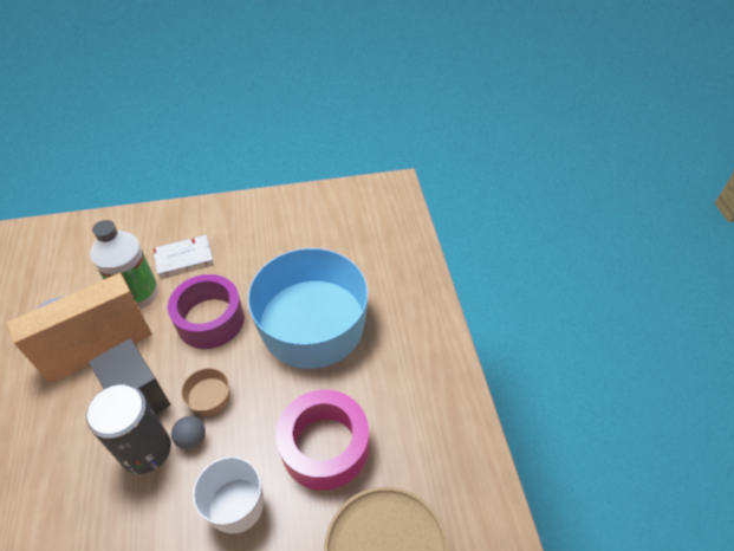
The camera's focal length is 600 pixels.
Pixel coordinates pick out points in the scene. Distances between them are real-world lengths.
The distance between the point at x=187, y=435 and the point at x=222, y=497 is 88 millimeters.
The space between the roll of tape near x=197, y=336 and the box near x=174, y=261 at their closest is 52 millimeters.
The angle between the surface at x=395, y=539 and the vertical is 90 deg.
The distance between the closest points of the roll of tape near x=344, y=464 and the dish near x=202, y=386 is 87 millimeters.
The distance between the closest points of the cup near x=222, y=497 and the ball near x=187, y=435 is 55 millimeters.
